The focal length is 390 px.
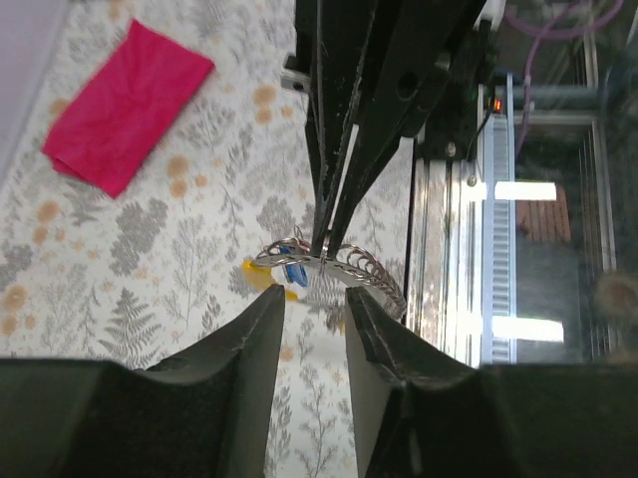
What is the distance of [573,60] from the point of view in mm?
551

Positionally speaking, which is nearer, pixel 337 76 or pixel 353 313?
pixel 353 313

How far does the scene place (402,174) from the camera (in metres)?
0.542

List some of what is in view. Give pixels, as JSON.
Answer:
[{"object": "yellow tag", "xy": [261, 274]}, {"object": "blue tag", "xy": [292, 271]}, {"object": "coiled strand", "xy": [371, 271]}, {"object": "keyring", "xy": [334, 262]}]

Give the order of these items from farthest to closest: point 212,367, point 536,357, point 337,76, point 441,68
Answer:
point 536,357, point 441,68, point 337,76, point 212,367

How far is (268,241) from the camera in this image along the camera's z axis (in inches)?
21.60

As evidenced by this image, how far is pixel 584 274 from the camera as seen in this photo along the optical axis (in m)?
0.460

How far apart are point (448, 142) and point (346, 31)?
1.427ft

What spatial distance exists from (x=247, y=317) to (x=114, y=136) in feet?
2.126

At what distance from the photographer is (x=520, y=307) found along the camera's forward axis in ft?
1.514

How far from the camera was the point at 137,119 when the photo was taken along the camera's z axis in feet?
2.096

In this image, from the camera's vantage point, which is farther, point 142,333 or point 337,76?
point 142,333

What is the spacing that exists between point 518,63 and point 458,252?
0.310 metres

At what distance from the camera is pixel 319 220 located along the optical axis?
0.564 ft

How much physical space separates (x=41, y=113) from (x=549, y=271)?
0.882 metres

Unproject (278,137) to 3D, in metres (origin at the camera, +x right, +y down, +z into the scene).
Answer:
(-0.066, -0.164, 0.598)

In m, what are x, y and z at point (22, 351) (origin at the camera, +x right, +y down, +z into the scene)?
(-0.444, 0.159, 0.568)

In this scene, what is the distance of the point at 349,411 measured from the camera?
18.18 inches
